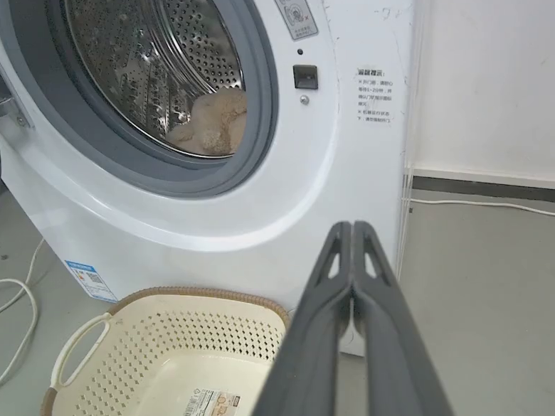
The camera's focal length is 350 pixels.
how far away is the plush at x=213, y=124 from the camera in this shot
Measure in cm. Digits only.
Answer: 64.7
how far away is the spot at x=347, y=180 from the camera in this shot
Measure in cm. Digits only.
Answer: 35.7
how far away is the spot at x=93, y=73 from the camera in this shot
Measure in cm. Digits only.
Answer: 54.6
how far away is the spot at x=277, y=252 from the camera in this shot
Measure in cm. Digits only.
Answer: 47.0
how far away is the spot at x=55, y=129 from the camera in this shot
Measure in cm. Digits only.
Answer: 51.5
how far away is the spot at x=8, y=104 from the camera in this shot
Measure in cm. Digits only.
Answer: 50.6
